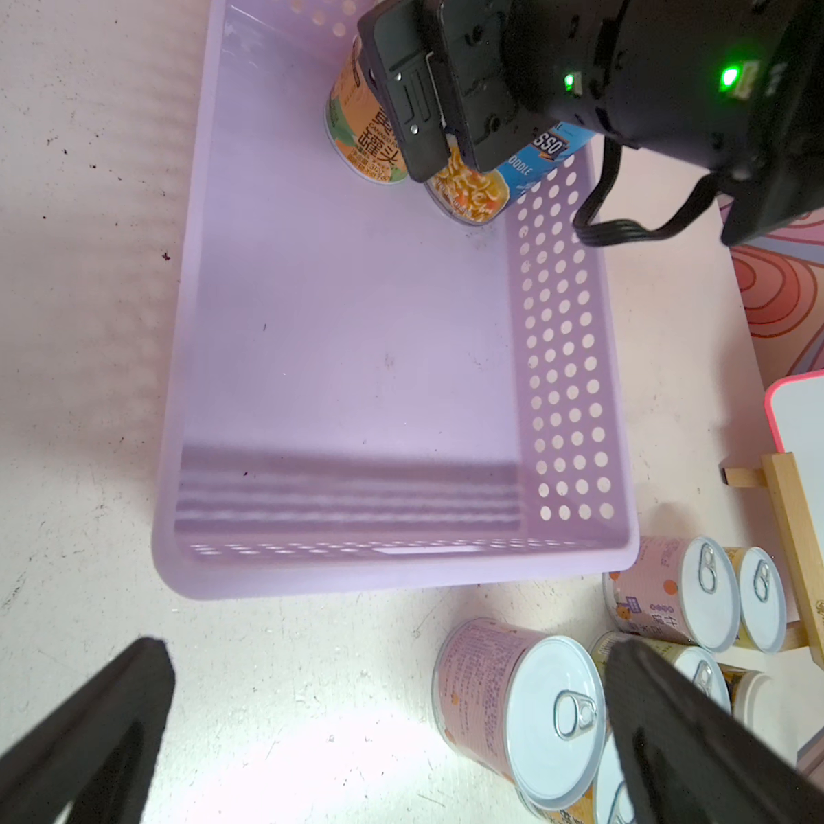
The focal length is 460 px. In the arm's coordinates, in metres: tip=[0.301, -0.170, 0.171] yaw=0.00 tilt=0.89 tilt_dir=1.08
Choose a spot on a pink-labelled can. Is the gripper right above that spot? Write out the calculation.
Pink-labelled can: at (515, 688)
Spot straight below the gripper: (223, 598)
Error right in the image: about 0.133 m
Error up in the image: about -0.041 m
Image right, in the arm's axes = (cos(yaw), sin(yaw)) = (cos(0.00), sin(0.00)) = (1.000, 0.000)
Image up, in the arm's axes = (-sin(yaw), cos(yaw)) = (0.000, 1.000)
Move = error right * image right + error up * image up = 0.133 * (1.000, 0.000) + (-0.041) * (0.000, 1.000) = (0.133, -0.041) m
Goal = tip + move = (0.301, -0.170) + (0.133, -0.041) = (0.434, -0.211) m
Distance to move = sqrt(0.133^2 + (-0.041)^2) = 0.139 m
Lined up (within 0.02 m)? 0.139 >= 0.02, so no
